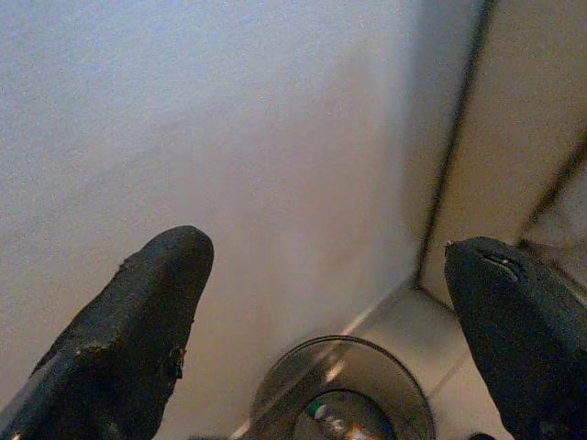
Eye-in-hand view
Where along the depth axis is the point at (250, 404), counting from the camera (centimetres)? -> 57.6 centimetres
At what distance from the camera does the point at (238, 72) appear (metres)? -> 0.234 metres
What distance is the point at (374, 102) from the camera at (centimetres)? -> 35.7 centimetres
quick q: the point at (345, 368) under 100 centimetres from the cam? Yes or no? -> Yes
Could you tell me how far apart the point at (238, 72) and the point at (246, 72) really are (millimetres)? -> 7 millimetres
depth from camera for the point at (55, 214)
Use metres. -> 0.204 metres
